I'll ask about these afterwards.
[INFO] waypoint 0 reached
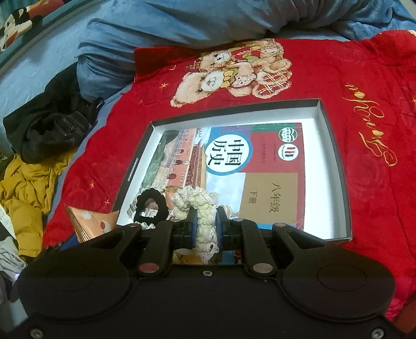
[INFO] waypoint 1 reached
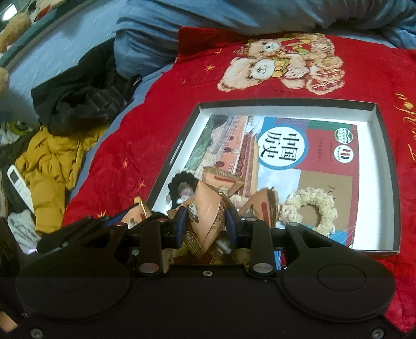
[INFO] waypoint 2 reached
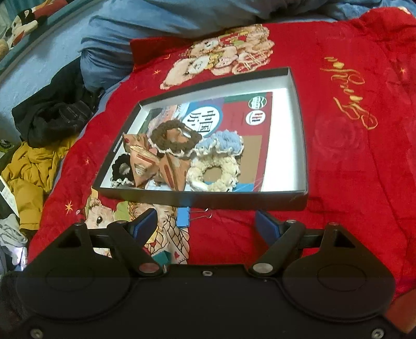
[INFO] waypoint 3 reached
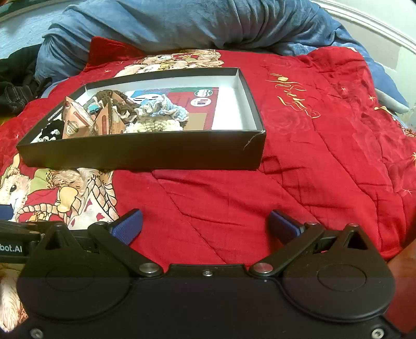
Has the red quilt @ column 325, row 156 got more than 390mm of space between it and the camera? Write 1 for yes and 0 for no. 0
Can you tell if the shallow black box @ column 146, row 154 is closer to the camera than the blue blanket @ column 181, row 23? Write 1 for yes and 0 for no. 1
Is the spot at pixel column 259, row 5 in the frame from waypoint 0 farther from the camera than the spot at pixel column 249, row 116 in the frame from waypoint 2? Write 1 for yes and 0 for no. 1
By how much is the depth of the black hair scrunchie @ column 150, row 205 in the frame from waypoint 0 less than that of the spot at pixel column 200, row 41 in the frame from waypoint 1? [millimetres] 231mm
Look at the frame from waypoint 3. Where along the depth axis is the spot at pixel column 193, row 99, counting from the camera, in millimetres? 285mm
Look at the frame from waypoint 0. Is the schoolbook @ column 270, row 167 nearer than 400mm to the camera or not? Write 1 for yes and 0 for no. 1
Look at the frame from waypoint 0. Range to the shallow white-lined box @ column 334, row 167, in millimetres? 213mm
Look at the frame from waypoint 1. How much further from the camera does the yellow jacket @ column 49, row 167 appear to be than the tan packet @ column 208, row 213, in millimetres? 287mm
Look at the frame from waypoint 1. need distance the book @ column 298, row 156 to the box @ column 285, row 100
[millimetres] 95mm
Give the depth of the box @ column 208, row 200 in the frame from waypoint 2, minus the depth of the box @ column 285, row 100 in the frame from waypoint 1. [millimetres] -72mm
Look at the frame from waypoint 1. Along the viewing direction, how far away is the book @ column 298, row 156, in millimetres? 247mm
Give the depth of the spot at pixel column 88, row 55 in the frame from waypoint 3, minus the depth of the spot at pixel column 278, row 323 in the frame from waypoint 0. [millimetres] 492mm
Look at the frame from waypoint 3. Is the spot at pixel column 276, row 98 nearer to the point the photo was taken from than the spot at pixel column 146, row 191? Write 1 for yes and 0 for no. 0
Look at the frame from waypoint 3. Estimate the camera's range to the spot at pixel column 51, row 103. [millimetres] 343mm
